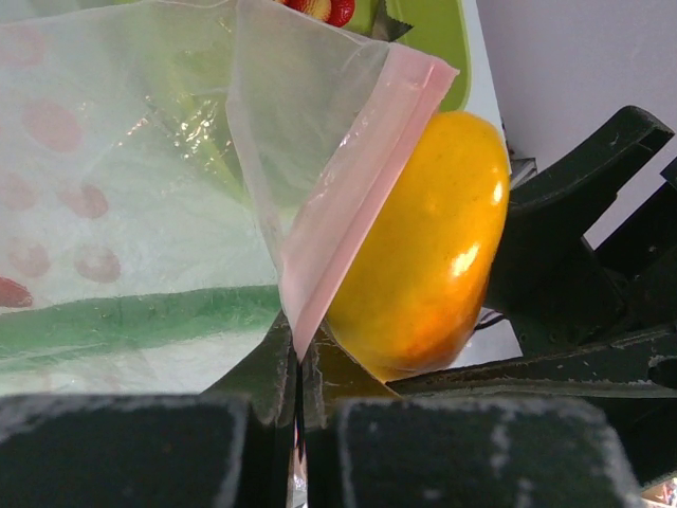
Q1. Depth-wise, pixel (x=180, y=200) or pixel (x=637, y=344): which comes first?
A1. Should be pixel (x=637, y=344).

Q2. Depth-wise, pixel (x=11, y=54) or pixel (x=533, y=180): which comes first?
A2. Should be pixel (x=533, y=180).

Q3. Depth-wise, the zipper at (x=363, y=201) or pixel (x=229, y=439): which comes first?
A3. Should be pixel (x=229, y=439).

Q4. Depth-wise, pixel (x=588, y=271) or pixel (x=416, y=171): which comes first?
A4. Should be pixel (x=416, y=171).

